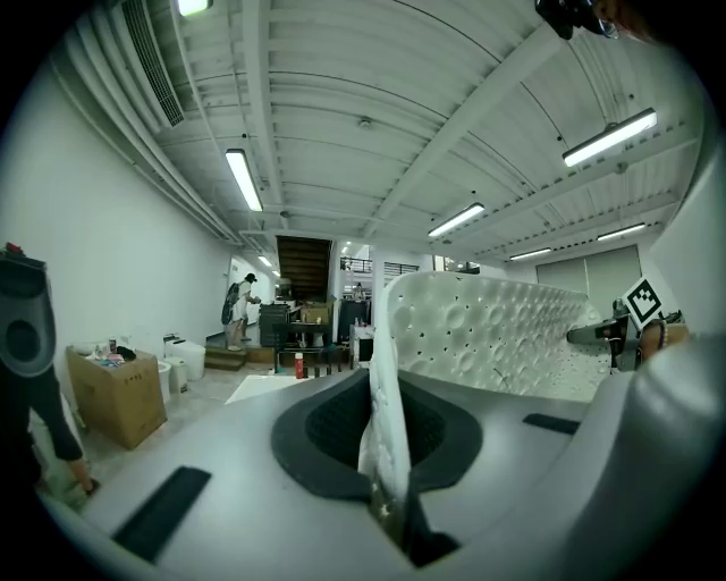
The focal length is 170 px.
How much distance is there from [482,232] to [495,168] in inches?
82.84

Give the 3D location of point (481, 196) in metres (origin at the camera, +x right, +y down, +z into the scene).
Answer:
(1.755, -1.372, 2.132)

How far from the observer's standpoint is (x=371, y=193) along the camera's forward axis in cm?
240.9

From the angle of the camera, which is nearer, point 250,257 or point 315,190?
point 315,190

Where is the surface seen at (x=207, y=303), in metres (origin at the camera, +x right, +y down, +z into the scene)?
(-3.224, 0.335, 2.738)

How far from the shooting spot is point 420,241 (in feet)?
13.66

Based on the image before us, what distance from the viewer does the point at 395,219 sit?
3.18m

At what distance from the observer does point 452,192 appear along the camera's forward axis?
85.44 inches

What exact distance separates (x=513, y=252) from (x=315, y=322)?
214.60 inches

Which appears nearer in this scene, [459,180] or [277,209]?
[459,180]

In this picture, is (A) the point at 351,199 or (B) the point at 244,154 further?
(A) the point at 351,199

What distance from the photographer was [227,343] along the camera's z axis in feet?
9.07

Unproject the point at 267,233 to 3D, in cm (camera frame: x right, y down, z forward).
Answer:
(-198.7, -109.0, 309.4)

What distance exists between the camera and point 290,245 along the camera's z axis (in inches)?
149.91

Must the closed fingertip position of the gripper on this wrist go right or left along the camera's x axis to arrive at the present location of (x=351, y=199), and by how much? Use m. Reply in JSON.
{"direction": "left", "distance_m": 0.243}

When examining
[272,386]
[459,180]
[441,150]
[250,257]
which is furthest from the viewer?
[250,257]

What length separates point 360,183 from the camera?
7.145 feet

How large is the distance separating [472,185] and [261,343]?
442.0 centimetres

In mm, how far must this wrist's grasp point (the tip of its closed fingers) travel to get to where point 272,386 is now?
1369

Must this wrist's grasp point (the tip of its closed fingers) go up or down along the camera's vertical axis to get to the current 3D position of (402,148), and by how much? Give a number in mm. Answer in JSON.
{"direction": "up", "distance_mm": 1562}

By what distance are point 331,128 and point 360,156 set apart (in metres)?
0.46

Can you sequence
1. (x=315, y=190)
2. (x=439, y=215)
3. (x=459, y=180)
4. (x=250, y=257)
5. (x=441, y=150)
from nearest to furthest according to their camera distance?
(x=441, y=150), (x=459, y=180), (x=315, y=190), (x=439, y=215), (x=250, y=257)

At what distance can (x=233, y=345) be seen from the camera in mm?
2766

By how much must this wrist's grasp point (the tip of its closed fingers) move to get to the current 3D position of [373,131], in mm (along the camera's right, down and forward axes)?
(70, -1587, 1224)

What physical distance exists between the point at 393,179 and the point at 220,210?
10.009 feet

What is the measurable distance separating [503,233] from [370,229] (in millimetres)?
3069

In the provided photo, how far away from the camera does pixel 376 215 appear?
2920 mm
